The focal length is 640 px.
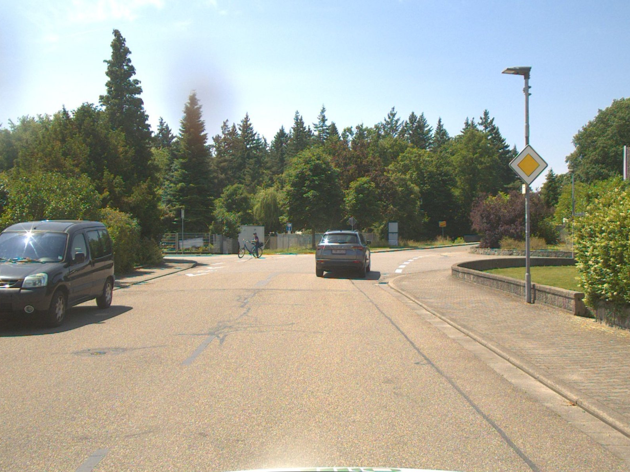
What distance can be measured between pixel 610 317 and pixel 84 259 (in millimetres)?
8972

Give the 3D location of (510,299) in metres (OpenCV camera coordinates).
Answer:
(4.29, 1.33, 13.96)

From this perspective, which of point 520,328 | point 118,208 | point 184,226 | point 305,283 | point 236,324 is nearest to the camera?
point 520,328

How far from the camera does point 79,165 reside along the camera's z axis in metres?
29.4

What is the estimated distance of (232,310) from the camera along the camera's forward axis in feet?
41.6

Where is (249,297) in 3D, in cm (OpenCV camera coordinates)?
(-156, 140, 1506)

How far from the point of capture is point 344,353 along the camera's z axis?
826 cm

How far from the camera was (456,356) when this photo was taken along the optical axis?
7.99 meters

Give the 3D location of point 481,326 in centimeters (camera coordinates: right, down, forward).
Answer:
(275, 143, 1048)

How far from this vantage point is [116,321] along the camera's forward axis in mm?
11468

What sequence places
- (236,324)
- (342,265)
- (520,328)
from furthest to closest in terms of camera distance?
(342,265) → (236,324) → (520,328)

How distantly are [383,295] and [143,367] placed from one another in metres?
9.45

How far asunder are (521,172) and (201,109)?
4729 cm

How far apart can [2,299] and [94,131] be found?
896 inches

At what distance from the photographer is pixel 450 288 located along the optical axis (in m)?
17.2

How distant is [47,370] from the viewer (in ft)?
24.1

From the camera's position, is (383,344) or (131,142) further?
(131,142)

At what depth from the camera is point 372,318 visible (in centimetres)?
1161

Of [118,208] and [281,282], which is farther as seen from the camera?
[118,208]

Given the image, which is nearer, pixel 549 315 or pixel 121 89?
pixel 549 315

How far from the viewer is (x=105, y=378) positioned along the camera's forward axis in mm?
6851

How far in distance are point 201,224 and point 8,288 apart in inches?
1920

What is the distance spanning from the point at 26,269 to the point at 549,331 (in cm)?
847
